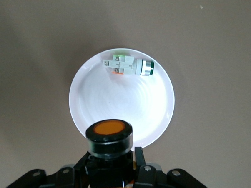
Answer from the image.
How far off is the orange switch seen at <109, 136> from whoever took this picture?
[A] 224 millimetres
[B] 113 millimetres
B

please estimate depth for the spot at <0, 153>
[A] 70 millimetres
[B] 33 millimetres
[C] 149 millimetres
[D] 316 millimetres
D

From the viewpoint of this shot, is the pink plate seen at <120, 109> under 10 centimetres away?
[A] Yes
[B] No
B

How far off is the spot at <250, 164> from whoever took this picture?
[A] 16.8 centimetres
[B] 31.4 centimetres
B

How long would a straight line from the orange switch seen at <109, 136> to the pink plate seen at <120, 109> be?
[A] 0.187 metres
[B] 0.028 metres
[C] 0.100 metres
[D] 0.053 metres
A

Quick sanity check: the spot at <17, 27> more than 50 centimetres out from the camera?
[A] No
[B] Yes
A

